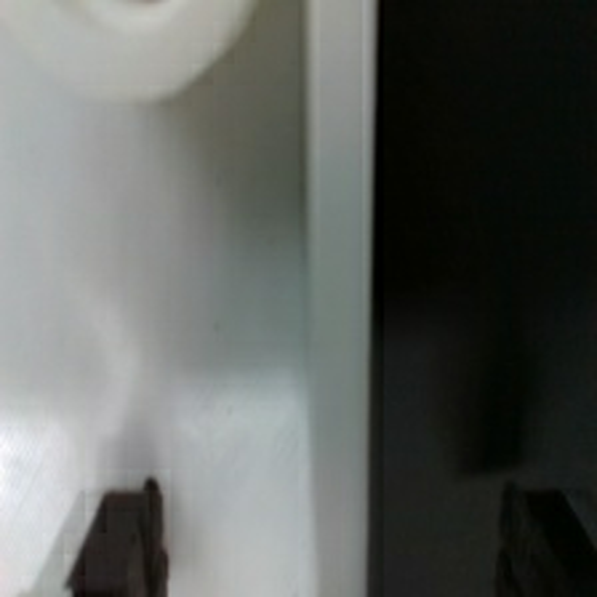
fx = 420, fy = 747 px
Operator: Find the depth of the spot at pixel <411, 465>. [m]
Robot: Approximately 0.099 metres.
